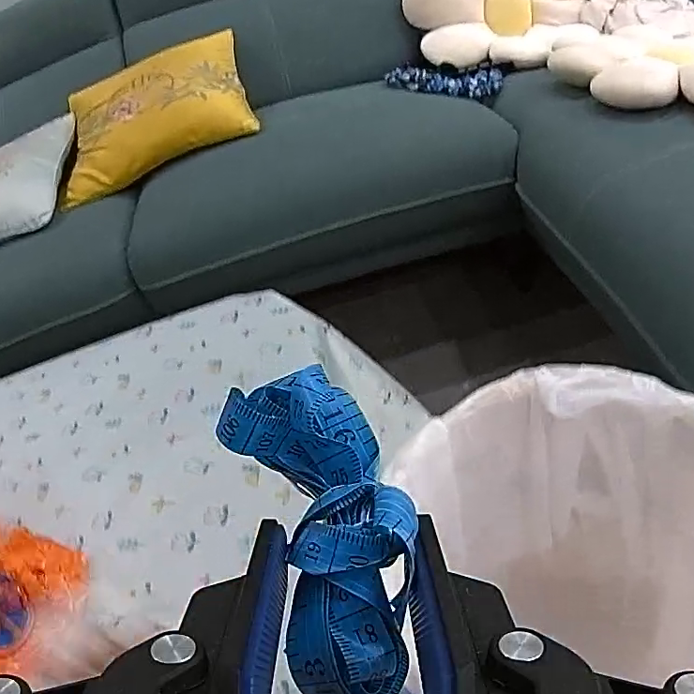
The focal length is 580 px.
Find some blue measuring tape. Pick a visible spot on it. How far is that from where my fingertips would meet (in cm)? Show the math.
Where the fingertips would meet: at (352, 556), depth ≈ 12.9 cm
Blue measuring tape: at (299, 427), depth ≈ 12.4 cm
Forward = object depth − fingertip depth = 12.4 − 12.9 = -0.5 cm
Right of the fingertips ≈ -1.1 cm
Down from the fingertips ≈ -3.0 cm
Straight-line distance = √(forward² + right² + down²) = √((-0.5)² + (-1.1)² + (-3.0)²) = 3.2 cm
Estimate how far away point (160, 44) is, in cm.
118.4
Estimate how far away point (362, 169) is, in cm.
90.8
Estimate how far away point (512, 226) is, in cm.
101.2
